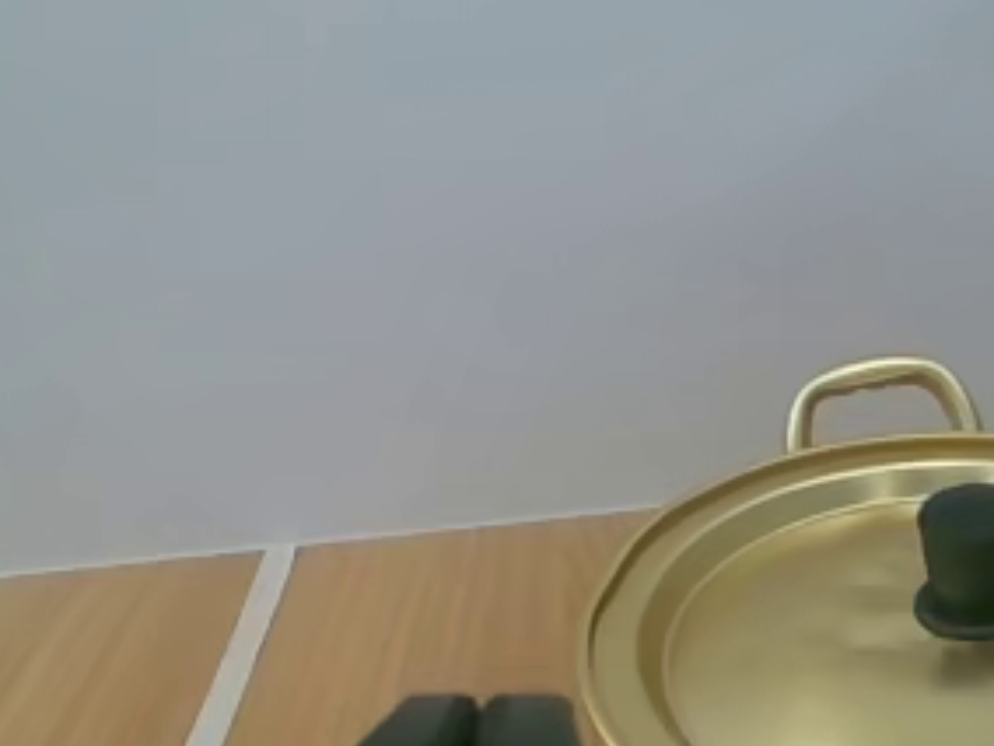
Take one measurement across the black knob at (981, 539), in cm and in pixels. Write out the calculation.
True size ≈ 3.2 cm
Edges: (981, 485), (981, 639)
Apparent size = 639 - 485 = 154 px
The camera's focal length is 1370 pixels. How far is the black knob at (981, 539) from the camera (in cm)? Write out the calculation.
Depth = focal length * true size / apparent size = 1370 * 3.2 / 154 = 28.5 cm
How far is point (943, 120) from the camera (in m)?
0.452
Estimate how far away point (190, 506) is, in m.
0.511
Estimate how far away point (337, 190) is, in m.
0.460
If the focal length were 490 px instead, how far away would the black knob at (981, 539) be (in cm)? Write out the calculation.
Depth = focal length * true size / apparent size = 490 * 3.2 / 154 = 10.2 cm
